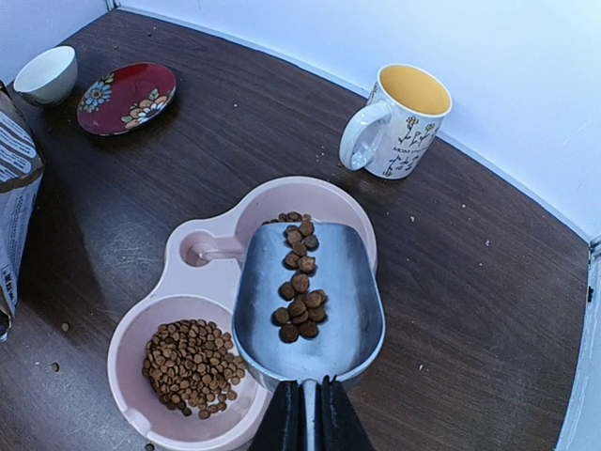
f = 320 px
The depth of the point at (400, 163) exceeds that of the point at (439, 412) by 8 cm.
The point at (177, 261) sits 26 cm from the camera.
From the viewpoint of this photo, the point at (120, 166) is 35 cm away.
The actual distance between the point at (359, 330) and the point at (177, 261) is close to 19 cm.
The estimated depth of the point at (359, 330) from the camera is 13 cm.
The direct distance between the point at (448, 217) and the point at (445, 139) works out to 15 cm.
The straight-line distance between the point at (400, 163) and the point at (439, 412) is 28 cm.
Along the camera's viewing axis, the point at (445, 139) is 45 cm out.
